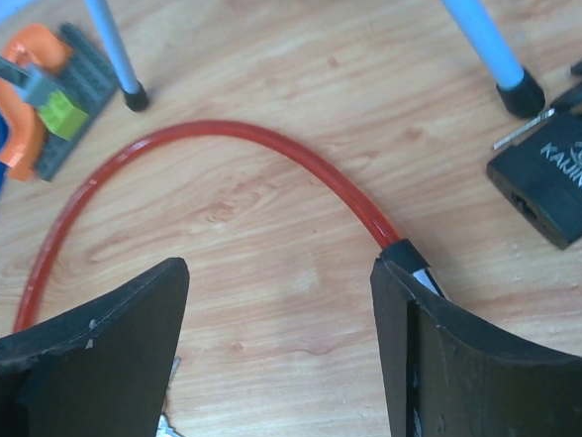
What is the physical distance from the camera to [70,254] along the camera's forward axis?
38.0 cm

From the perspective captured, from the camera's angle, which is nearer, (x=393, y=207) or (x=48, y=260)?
(x=393, y=207)

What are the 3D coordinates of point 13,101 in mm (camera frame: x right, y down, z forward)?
(-281, -118, 426)

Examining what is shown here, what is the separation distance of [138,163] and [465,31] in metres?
0.277

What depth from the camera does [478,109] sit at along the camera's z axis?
25.6cm

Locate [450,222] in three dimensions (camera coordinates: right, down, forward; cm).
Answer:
(9.3, 0.2, 24.7)

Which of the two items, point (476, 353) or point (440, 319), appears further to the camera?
point (440, 319)

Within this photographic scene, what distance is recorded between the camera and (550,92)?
0.787 ft

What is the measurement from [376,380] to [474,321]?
0.565 ft

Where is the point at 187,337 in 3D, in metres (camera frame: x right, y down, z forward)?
(-0.075, 0.086, 0.307)

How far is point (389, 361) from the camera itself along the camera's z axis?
11.9 cm

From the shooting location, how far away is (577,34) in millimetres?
241

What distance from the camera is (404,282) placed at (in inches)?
4.45

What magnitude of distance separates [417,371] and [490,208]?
0.177 meters

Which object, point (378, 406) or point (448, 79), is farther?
point (448, 79)

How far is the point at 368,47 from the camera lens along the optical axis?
298 millimetres

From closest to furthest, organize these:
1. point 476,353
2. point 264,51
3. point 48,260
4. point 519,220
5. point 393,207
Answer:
point 476,353 → point 519,220 → point 393,207 → point 264,51 → point 48,260

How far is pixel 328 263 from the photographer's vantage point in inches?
10.80

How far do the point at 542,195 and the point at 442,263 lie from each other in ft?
0.211

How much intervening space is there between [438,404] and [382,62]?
0.847 feet

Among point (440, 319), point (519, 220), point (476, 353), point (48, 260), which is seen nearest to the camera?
point (476, 353)

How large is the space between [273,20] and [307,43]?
4.2cm

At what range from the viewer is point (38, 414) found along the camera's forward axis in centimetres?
6.5
